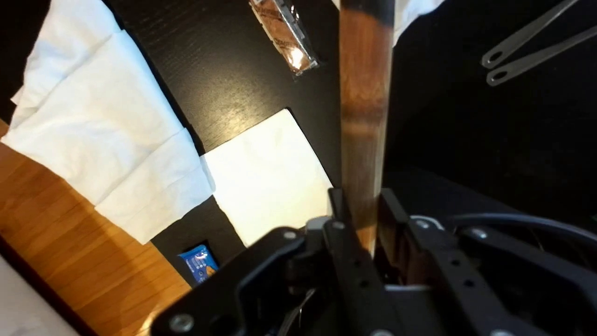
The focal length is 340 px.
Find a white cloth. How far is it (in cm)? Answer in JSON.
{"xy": [107, 126], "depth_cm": 47.5}
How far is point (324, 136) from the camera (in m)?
0.471
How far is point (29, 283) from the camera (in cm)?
154.0
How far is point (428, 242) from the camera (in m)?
0.113
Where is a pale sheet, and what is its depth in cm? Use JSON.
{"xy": [272, 179], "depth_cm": 49.8}
